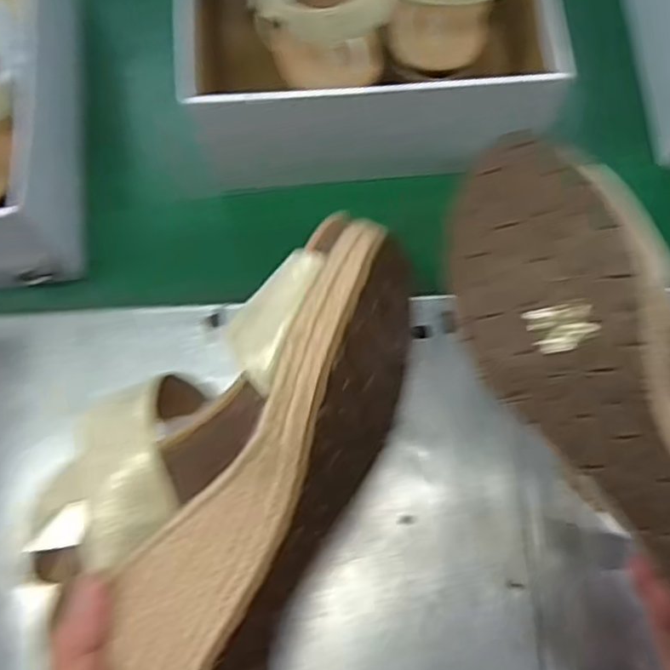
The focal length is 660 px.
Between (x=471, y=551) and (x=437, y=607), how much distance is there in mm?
38

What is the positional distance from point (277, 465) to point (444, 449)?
0.16 metres

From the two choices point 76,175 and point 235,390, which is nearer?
point 235,390

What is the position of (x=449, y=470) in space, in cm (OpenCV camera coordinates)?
(7.3, 8.4, 41.8)

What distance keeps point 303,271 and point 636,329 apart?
0.463ft

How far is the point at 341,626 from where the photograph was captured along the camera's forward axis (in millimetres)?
399

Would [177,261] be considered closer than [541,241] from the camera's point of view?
No

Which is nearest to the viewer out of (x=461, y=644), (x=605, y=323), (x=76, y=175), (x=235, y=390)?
(x=605, y=323)

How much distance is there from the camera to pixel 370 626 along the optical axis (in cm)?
39.9

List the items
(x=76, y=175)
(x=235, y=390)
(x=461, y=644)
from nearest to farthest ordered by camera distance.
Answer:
(x=235, y=390) < (x=461, y=644) < (x=76, y=175)

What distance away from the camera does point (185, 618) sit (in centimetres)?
28.9

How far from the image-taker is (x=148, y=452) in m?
0.31

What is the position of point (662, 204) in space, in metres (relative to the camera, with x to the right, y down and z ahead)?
(0.263, -0.105, 0.511)

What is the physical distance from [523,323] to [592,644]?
23.3cm

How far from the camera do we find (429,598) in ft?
1.32

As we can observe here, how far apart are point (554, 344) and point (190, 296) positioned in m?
0.32

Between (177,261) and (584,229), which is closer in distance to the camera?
(584,229)

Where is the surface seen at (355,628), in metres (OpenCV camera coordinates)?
(0.013, 0.171, 0.398)

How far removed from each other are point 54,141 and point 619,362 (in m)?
0.37

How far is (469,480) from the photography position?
1.363 feet

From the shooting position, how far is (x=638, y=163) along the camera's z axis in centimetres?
53.8

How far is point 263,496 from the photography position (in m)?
0.30

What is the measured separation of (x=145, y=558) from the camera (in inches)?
12.00
